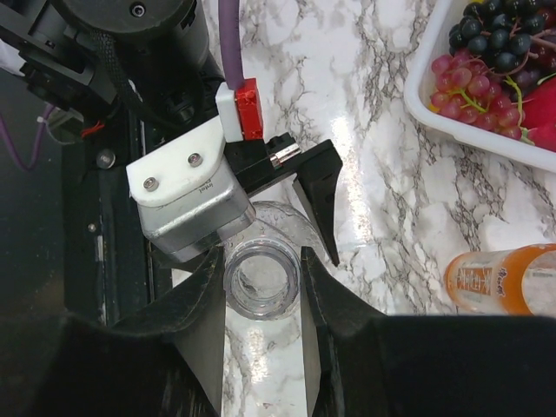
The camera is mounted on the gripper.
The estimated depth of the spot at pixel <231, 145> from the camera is 13.7 centimetres.
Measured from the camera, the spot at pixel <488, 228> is 39.8 centimetres away.
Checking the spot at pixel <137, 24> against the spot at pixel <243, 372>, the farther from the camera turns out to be the spot at pixel <243, 372>.
